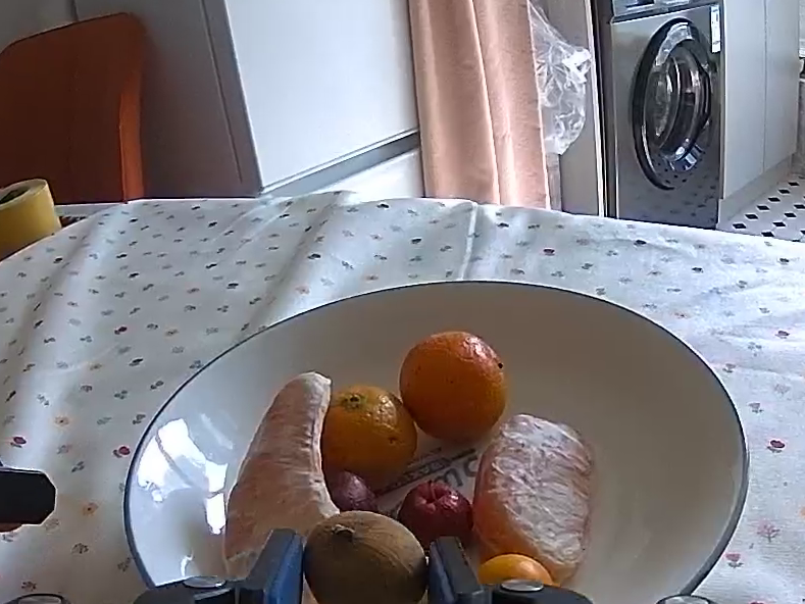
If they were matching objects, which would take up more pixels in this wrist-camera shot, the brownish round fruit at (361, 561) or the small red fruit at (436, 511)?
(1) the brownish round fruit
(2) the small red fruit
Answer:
(1) the brownish round fruit
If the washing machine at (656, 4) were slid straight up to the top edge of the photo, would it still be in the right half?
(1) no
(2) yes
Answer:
(2) yes
